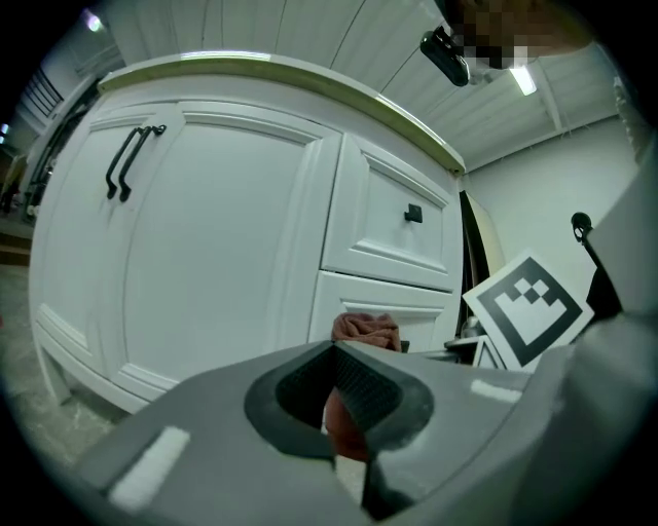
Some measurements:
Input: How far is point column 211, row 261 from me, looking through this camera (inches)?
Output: Its depth is about 6 inches.
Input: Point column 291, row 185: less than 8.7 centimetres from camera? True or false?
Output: false
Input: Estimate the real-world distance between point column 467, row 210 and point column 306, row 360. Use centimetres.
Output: It's about 221 centimetres.
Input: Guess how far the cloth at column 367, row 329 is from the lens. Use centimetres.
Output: Its depth is about 15 centimetres.
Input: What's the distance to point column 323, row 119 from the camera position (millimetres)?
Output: Looks like 201 millimetres.
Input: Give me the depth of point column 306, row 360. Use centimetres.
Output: Looks like 8 centimetres.
